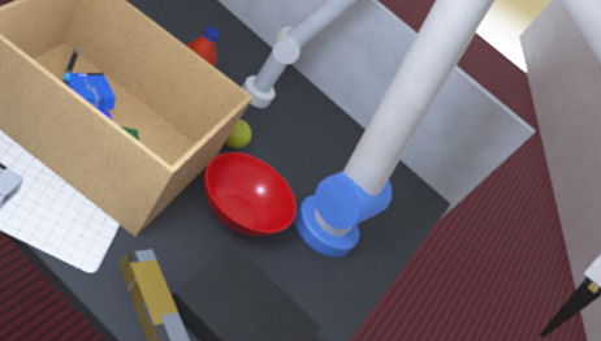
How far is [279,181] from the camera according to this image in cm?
129.3

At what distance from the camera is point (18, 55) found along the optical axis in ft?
3.23

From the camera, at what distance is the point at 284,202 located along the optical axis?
1.28 metres

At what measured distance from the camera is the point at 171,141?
4.218 ft

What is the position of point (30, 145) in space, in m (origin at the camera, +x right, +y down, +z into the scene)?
(-0.457, -0.043, 1.072)

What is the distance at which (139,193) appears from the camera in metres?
1.03

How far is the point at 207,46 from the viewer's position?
127.2 cm

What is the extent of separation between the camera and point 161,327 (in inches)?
37.58

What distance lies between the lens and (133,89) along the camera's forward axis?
131.0 cm

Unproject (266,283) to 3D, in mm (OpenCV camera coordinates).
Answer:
(-59, 191, 1114)

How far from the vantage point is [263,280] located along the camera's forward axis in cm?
111.5
